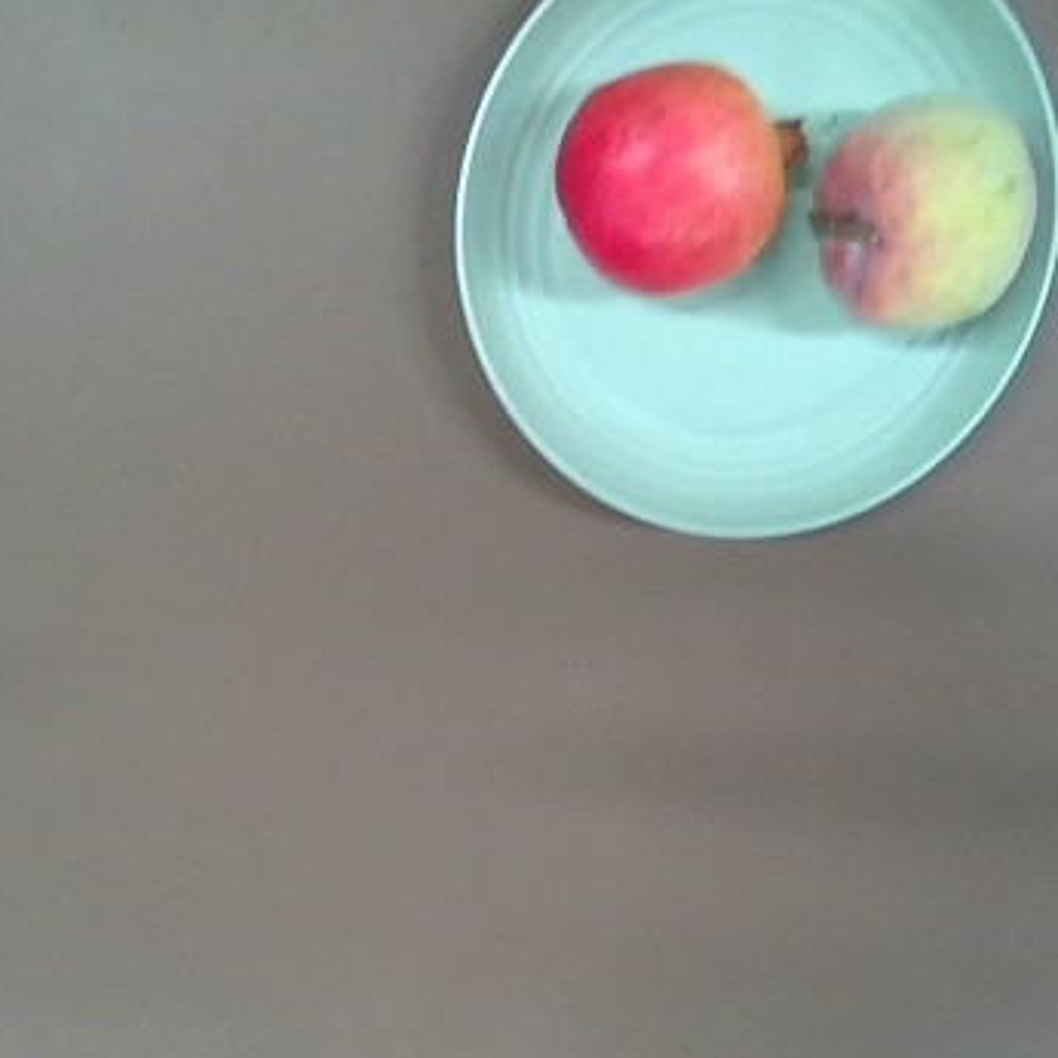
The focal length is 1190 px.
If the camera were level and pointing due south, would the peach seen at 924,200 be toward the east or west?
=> West.
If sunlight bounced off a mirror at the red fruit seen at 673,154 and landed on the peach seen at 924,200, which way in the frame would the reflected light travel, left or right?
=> Right.
